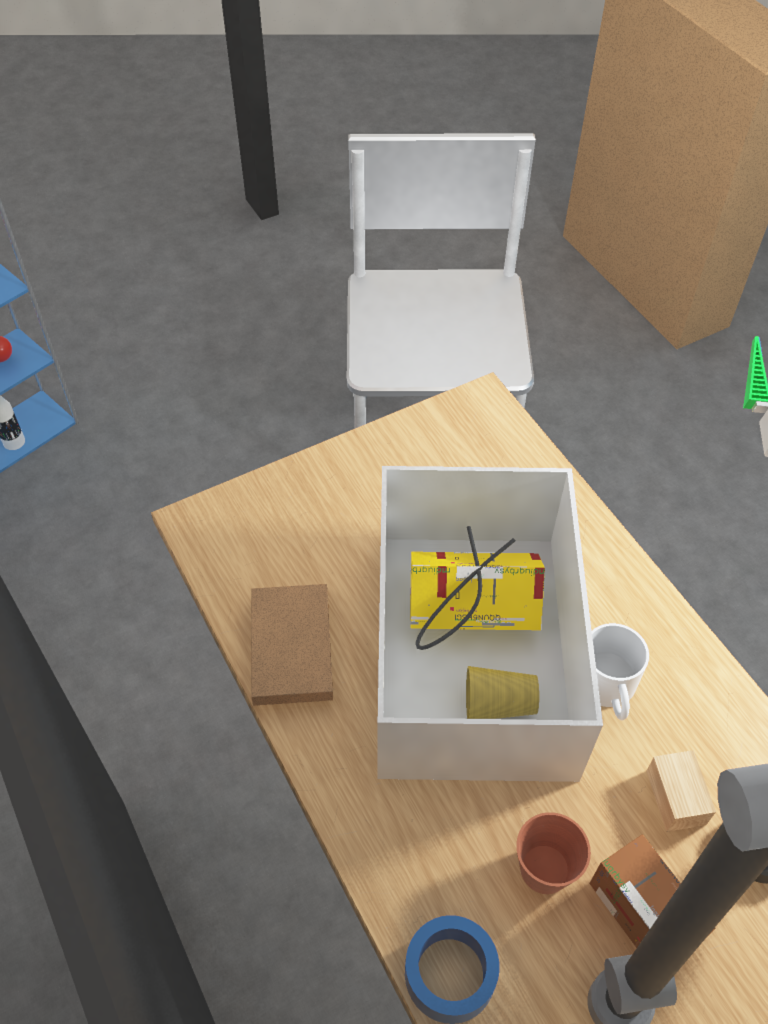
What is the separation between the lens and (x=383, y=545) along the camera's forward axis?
1.336 meters

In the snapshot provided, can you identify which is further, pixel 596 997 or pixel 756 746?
pixel 756 746

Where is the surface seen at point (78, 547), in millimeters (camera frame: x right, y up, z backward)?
(-793, -92, -2675)

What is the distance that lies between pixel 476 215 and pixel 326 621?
1391mm

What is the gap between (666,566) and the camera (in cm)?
265.0

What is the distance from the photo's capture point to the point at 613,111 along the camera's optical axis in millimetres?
2935

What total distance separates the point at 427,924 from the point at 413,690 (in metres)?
0.319

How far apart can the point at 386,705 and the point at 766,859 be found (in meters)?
0.707

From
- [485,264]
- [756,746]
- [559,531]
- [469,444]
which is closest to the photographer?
[756,746]

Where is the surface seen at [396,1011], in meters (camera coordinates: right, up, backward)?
(0.025, -0.982, -2.027)

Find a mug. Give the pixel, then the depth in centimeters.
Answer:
(618,661), 142.5 centimeters

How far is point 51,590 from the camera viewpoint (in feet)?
8.520

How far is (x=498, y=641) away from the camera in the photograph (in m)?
1.443

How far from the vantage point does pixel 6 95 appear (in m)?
3.893

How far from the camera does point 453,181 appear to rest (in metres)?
2.401

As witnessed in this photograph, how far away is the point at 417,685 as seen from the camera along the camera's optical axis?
4.601 ft

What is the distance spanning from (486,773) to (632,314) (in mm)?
2214

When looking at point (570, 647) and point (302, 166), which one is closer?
point (570, 647)
